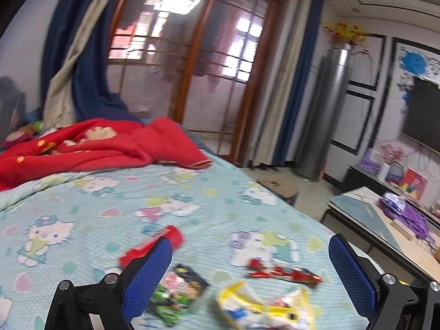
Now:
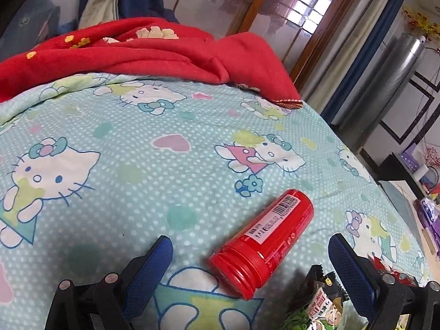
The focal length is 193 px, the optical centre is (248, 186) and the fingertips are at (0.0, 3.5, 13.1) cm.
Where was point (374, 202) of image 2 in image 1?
[273, 220]
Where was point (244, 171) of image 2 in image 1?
[148, 222]
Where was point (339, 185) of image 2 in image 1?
[230, 216]
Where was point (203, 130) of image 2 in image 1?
[128, 202]
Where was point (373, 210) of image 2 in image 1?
[270, 226]
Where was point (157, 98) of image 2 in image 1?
[103, 186]
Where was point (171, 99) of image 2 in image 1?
[112, 185]
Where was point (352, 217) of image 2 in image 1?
[238, 236]
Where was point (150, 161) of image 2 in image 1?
[99, 223]
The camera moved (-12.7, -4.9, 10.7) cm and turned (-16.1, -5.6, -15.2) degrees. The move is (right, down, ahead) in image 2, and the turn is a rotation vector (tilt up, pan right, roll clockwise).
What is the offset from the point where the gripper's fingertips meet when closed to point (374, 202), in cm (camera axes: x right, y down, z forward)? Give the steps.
In image 1: (273, 220)
Lens distortion: too large to triangulate
Estimated depth: about 27.1 cm
Right of the camera: about 20.9 cm
Down from the camera: about 2.6 cm
From the fingertips = (right, down, depth) - fingertips = (20.9, 2.6, 27.1) - (0.0, 3.5, 13.1) = (20.9, -0.9, 14.0) cm
Would closing now pinch that exact spot? no
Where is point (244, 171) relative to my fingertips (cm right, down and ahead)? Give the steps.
In image 1: (148, 222)
Lens distortion: too large to triangulate
Estimated depth: about 18.5 cm
Right of the camera = (x - centre x) * depth / focal length = (244 - 248) * 18.5 / 193 = -0.4 cm
Down from the camera = (y - centre y) * depth / focal length = (171 - 186) * 18.5 / 193 = -1.4 cm
From the fingertips = (right, down, depth) - fingertips = (-0.4, -1.4, 18.5) - (0.0, 3.5, 13.1) = (-0.4, -4.9, 5.4) cm
Would closing now pinch that exact spot? no
